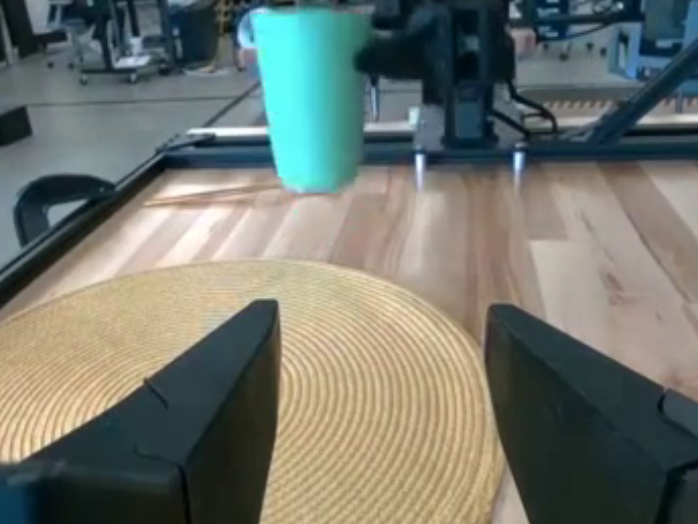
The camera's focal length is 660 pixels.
required jaw opening for the cup at <315, 94> ... 7 centimeters
the cup at <315, 94> longest visible dimension ... 13 centimeters
nearer item, the placemat at <352, 401> vs the cup at <315, 94> ... the placemat
